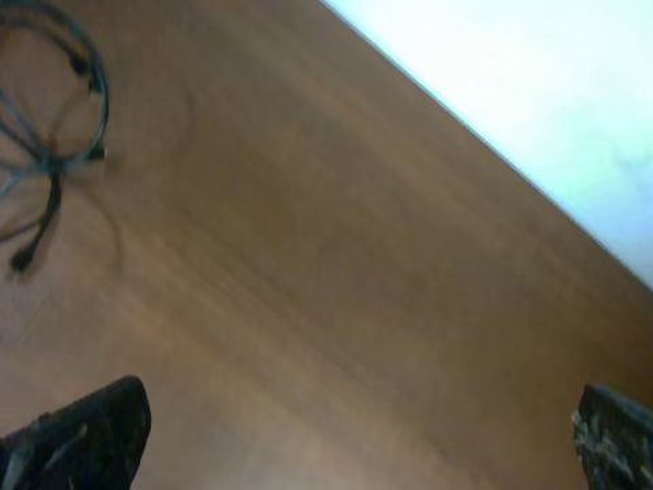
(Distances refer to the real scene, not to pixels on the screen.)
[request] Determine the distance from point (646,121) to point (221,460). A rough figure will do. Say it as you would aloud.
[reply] six hundred fourteen millimetres
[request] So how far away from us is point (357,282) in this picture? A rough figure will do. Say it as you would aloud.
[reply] five hundred fifty-one millimetres
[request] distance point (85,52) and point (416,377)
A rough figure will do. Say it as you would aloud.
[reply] five hundred fifty-two millimetres
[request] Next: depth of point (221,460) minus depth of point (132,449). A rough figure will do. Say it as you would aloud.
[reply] three hundred sixty-eight millimetres
